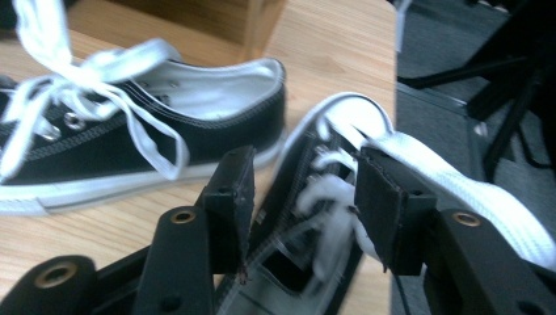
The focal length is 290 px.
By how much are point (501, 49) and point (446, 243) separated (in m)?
1.413

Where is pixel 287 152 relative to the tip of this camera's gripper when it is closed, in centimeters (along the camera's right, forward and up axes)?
(-0.2, 8.9, 0.9)

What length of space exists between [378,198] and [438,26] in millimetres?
1849

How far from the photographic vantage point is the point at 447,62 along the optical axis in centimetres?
139.2

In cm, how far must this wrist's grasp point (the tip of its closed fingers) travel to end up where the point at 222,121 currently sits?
8.9

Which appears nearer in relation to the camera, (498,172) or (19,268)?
(19,268)

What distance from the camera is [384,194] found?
0.080 m

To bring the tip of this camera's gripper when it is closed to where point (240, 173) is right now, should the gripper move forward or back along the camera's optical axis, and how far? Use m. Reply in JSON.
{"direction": "back", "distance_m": 0.027}

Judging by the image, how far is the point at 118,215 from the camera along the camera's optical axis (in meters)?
0.196

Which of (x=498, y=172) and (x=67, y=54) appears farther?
(x=498, y=172)

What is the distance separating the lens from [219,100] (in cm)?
22.9

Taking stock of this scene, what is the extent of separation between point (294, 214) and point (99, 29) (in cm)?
26.1

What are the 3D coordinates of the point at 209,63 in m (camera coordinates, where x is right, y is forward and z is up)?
(-0.067, 0.278, 0.091)

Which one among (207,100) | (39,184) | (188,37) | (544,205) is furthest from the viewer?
(544,205)

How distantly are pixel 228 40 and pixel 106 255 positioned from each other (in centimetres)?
22.9

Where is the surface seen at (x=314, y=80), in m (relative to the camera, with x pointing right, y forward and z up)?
(0.039, 0.302, 0.081)

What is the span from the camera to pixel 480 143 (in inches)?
45.55

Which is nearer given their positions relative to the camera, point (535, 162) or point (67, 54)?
point (67, 54)

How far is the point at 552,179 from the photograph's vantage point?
116.0 centimetres

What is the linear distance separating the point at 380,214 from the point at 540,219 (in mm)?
1353

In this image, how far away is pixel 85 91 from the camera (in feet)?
0.496

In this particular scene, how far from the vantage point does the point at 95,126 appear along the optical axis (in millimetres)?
171

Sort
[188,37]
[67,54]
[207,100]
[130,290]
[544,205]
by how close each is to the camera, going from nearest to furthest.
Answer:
1. [130,290]
2. [67,54]
3. [207,100]
4. [188,37]
5. [544,205]

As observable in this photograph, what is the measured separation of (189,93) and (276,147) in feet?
0.256

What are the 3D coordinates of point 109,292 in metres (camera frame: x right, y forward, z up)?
(-0.036, 0.061, -0.029)

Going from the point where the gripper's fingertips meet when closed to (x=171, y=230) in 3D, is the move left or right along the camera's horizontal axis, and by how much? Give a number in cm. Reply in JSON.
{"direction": "left", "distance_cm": 3.3}

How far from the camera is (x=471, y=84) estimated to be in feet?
4.363
